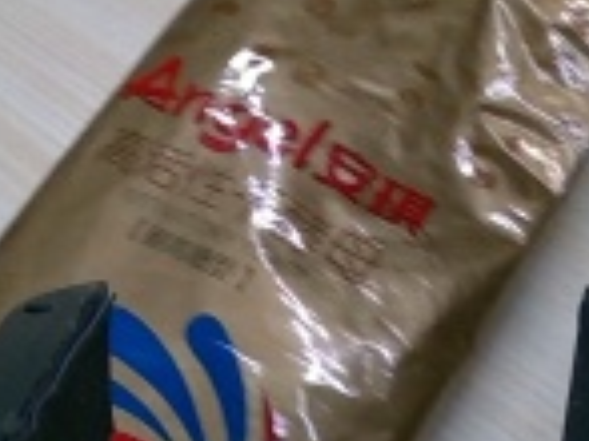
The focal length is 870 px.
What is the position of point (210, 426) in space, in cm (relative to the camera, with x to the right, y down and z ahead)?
(-1.3, 3.2, 13.2)

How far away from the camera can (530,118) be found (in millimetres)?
163

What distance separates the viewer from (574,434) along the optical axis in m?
0.097

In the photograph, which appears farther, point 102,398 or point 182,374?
point 182,374

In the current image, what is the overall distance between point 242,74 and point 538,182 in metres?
0.058

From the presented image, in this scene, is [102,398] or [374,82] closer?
[102,398]

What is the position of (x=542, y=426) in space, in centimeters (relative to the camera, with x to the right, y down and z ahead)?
(4.2, 3.5, 14.8)

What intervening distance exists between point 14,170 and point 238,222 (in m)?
0.071

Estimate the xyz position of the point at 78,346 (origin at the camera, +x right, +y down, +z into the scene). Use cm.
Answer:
(-2.1, 1.2, 8.4)

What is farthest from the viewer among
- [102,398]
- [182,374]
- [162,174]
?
[162,174]

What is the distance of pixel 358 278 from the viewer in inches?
5.71

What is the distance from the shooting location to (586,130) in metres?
0.162

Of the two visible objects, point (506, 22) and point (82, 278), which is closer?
point (82, 278)

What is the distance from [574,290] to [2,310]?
0.338 feet

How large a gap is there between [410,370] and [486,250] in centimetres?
2.6

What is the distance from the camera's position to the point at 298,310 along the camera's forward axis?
14.2 cm

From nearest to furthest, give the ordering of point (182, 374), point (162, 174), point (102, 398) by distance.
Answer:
point (102, 398) → point (182, 374) → point (162, 174)

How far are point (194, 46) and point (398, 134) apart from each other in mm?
45

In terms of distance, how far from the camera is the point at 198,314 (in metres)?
0.142

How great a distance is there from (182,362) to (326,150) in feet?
0.152

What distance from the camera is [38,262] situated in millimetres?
153

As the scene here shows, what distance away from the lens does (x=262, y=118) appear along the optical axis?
160 mm

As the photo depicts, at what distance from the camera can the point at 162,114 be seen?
0.165m
